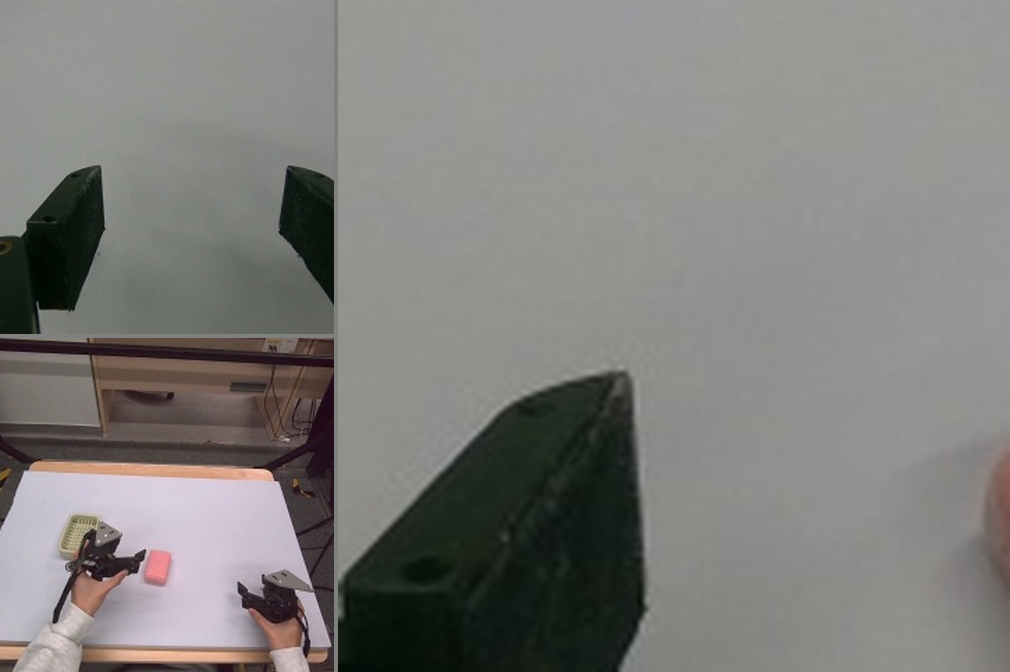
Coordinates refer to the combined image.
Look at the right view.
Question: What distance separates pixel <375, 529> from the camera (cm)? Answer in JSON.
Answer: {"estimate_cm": 21.1}

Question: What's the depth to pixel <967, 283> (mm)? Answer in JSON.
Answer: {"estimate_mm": 241}

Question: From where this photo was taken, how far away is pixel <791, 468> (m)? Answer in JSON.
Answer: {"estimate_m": 0.212}

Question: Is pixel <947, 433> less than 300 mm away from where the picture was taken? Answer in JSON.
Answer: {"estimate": true}

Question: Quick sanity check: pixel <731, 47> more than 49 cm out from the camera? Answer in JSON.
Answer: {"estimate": false}

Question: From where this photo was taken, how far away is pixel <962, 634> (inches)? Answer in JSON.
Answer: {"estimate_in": 7.3}

